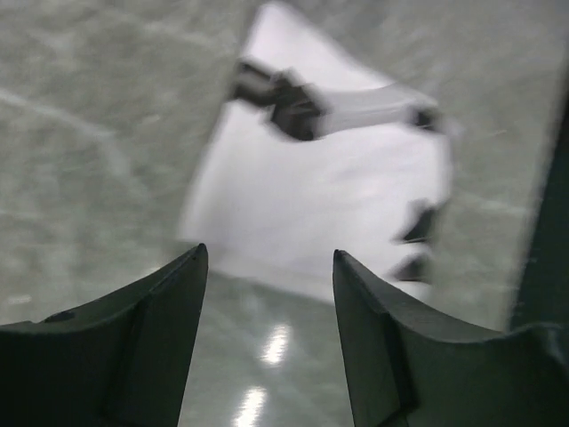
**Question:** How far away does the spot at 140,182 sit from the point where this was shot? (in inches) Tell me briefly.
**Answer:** In this image, the depth of the spot at 140,182 is roughly 11.7 in.

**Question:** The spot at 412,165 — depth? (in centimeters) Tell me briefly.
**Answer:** From the viewpoint of this photo, the spot at 412,165 is 37.1 cm away.

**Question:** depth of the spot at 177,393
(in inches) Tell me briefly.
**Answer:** In this image, the depth of the spot at 177,393 is roughly 4.4 in.

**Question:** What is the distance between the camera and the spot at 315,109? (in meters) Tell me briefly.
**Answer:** The range from the camera to the spot at 315,109 is 0.349 m.

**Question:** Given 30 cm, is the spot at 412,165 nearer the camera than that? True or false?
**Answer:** False

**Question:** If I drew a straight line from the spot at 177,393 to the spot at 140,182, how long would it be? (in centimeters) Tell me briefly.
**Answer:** A string stretched from the spot at 177,393 to the spot at 140,182 would measure 22.2 cm.

